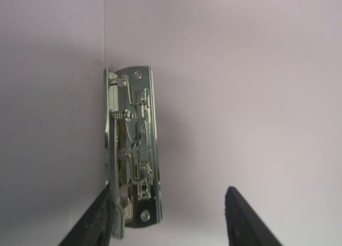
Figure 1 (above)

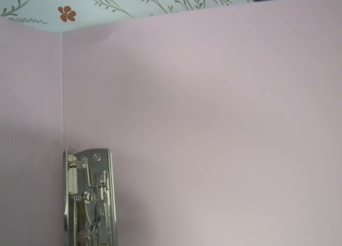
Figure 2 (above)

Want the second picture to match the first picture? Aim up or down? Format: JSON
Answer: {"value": "down"}
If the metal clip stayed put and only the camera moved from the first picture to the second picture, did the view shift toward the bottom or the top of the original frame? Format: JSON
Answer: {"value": "the top"}
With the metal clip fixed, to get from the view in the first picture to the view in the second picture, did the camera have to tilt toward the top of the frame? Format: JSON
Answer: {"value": "yes"}
